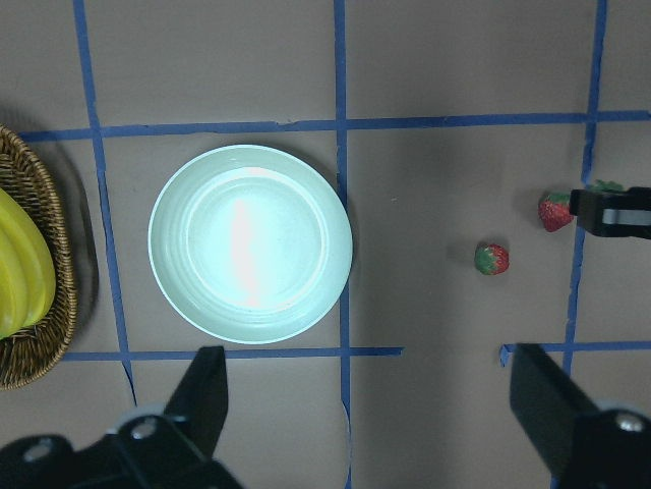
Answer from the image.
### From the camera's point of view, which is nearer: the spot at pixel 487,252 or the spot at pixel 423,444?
the spot at pixel 487,252

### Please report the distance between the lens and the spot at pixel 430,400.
approx. 20.6 in

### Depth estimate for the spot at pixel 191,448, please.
approx. 3.8 in

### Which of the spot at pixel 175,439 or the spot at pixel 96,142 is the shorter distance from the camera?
the spot at pixel 175,439

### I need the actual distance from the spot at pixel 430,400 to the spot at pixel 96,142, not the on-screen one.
approx. 17.1 in

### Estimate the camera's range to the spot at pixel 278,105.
approx. 17.6 in

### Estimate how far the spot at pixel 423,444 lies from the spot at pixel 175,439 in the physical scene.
approx. 19.5 in

